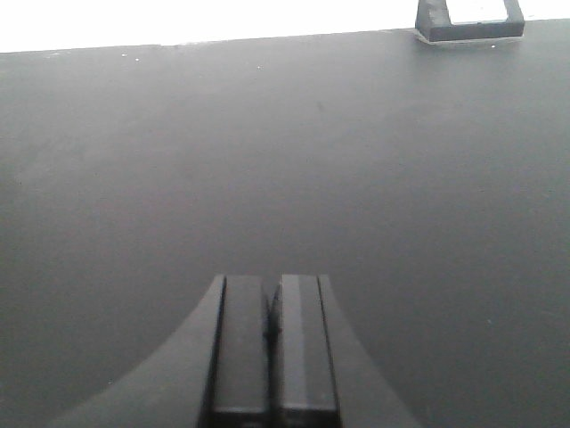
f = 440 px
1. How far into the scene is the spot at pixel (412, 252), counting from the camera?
Looks like 31.6 centimeters.
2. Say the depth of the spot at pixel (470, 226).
Its depth is about 33.8 centimeters.
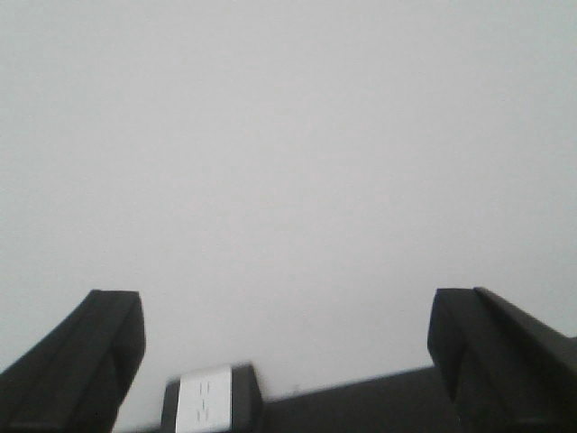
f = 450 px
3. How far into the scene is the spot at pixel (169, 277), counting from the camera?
Looks like 75.7 centimeters.
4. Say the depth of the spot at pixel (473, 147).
Its depth is about 71.6 centimeters.
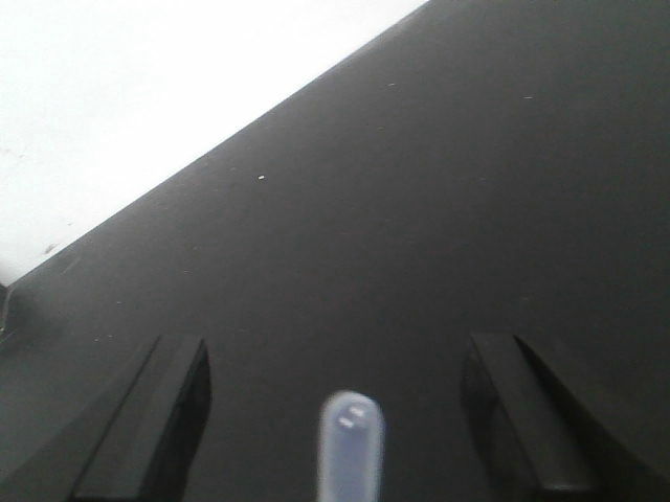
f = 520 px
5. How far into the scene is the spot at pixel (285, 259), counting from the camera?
Looks like 36.0 centimeters.
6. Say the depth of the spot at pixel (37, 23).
Its depth is about 46.5 centimeters.
